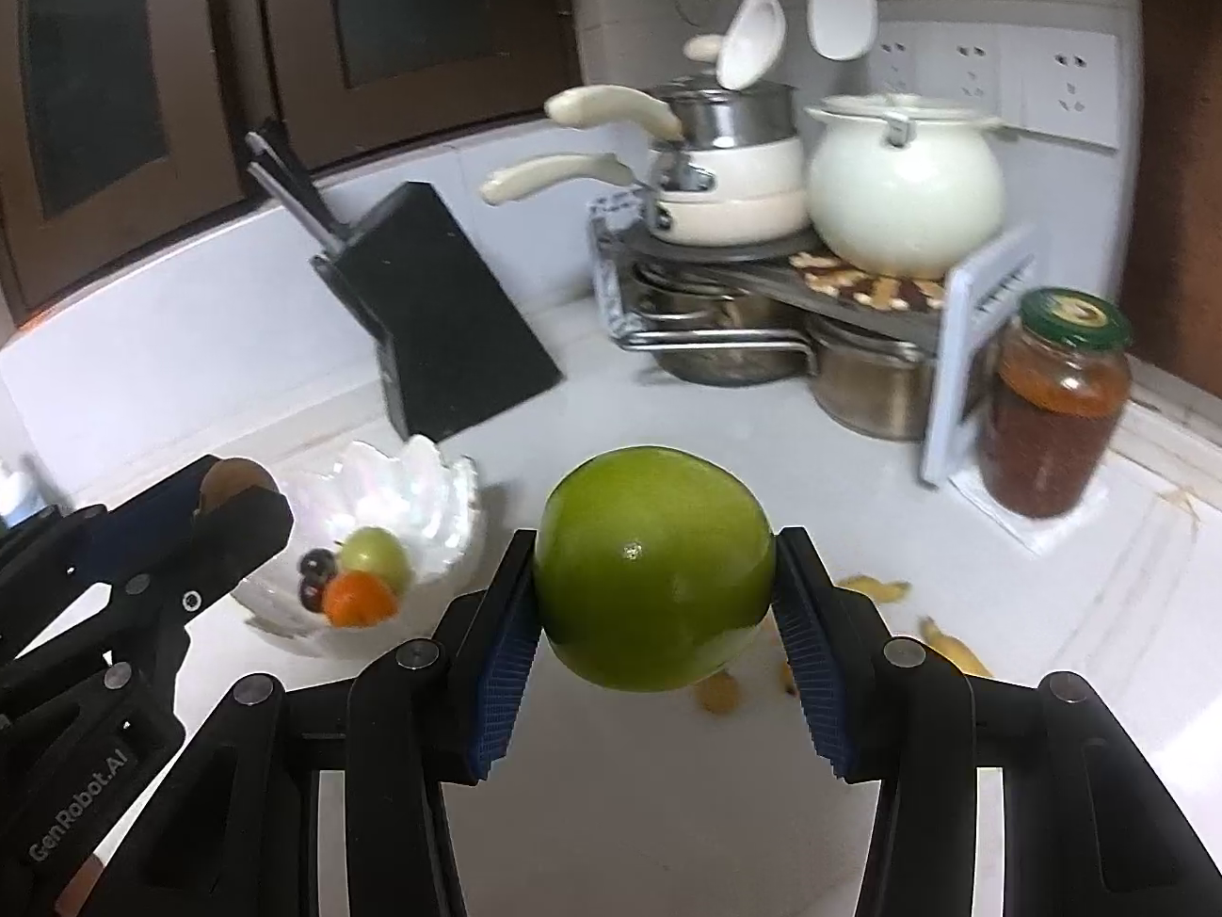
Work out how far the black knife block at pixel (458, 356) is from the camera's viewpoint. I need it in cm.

~50.9 centimeters.

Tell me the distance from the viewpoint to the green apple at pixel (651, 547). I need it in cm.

~9.6 centimeters.

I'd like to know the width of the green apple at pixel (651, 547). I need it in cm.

~4.5 centimeters.

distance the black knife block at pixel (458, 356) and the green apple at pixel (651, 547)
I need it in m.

~0.454 meters.

